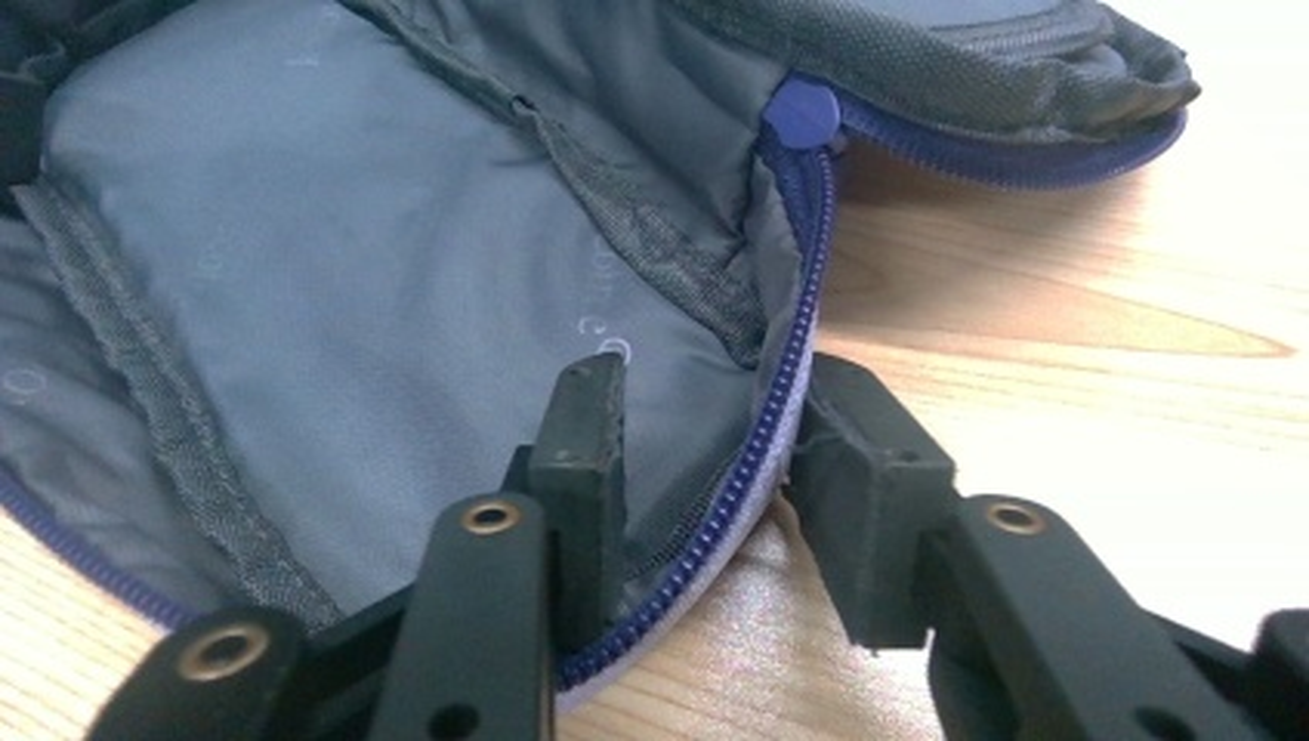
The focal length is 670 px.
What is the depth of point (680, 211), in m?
0.136
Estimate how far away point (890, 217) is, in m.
0.143
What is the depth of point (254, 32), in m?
0.177
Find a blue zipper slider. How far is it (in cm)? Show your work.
Location: (804, 109)
Opposite edges: (764, 114), (838, 114)
Span in pixels = 838 − 764 = 74 px
Physical span ≈ 1.2 cm
Distance = focal length × physical span / span in pixels = 670 × 1.2 / 74 = 10.9 cm
